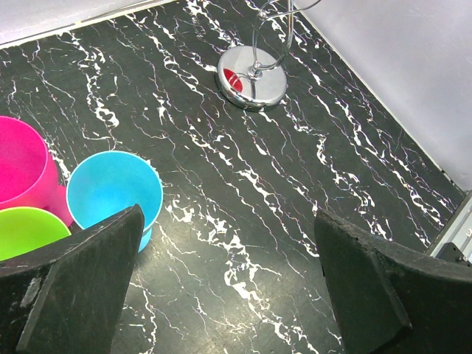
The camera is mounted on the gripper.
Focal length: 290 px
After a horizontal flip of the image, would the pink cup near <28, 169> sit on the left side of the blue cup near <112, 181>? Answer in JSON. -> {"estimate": "no"}
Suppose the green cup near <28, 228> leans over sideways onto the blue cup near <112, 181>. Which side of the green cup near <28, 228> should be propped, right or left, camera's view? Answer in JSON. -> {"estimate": "right"}
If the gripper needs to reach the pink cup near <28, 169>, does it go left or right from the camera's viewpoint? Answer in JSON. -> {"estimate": "left"}
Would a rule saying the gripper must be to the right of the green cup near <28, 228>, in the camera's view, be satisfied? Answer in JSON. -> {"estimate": "yes"}
